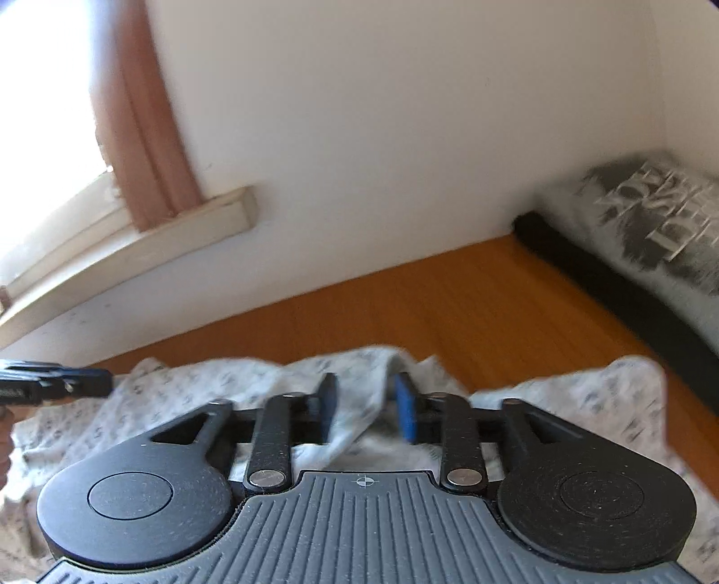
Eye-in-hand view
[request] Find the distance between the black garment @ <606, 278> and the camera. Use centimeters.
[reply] The camera sees the black garment @ <606, 278> at a depth of 19.9 centimeters.
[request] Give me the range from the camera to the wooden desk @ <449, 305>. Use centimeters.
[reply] The camera sees the wooden desk @ <449, 305> at a depth of 24.5 centimeters.
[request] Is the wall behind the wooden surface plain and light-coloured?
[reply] Yes, it is.
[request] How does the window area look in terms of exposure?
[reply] Very bright and overexposed
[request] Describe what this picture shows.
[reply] A gripper is held over a rumpled, pale patterned cloth on a brown wooden surface, with folded grey and black fabric to the right and a curtained window to the left.
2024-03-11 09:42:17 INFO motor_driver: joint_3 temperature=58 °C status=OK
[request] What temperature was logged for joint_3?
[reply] The logged temperature for joint_3 was 58 °C.
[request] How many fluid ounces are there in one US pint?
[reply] There are 16 US fluid ounces in one US pint.
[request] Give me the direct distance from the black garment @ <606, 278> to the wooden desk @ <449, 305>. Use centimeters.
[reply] The distance of the black garment @ <606, 278> from the wooden desk @ <449, 305> is about 12.3 centimeters.
